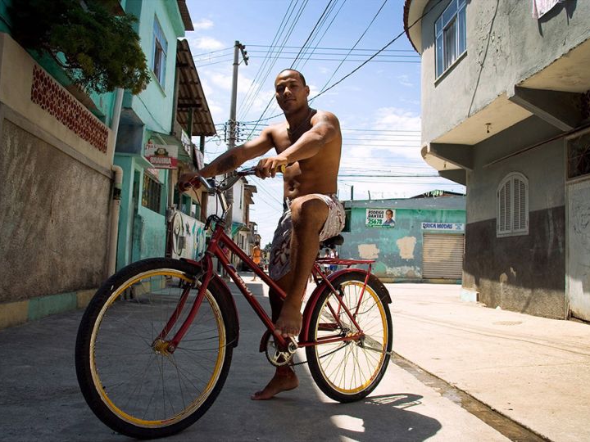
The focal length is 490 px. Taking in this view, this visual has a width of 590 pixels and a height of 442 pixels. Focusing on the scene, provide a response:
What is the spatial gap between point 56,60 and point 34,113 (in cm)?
74

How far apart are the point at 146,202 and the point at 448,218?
62.8ft

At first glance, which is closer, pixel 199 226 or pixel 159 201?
pixel 159 201

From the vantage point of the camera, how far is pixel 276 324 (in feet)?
8.12

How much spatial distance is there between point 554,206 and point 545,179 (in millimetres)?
546

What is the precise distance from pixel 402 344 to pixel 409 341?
19 centimetres

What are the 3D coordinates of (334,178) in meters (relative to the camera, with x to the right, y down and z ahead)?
(0.24, -0.26, 2.90)

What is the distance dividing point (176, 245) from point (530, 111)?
10.1 meters

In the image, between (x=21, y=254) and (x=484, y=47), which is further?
(x=484, y=47)

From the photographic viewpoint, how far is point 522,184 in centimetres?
885

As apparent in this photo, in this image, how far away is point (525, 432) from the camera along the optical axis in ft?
7.74

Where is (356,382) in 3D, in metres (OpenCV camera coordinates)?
(0.40, 1.04, 3.11)

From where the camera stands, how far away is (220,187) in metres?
2.42

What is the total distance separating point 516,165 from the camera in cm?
902

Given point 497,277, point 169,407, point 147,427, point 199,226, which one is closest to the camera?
point 147,427

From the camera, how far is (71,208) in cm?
635

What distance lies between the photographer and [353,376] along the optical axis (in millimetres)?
2866

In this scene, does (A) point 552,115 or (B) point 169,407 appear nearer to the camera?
(B) point 169,407

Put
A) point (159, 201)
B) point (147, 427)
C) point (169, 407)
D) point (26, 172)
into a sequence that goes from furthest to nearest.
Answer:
point (159, 201)
point (26, 172)
point (169, 407)
point (147, 427)

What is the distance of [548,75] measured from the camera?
6.70 metres

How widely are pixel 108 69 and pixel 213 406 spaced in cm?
402

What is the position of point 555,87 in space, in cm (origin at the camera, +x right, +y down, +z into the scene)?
(384, -196, 711)

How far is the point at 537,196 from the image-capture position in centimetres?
831
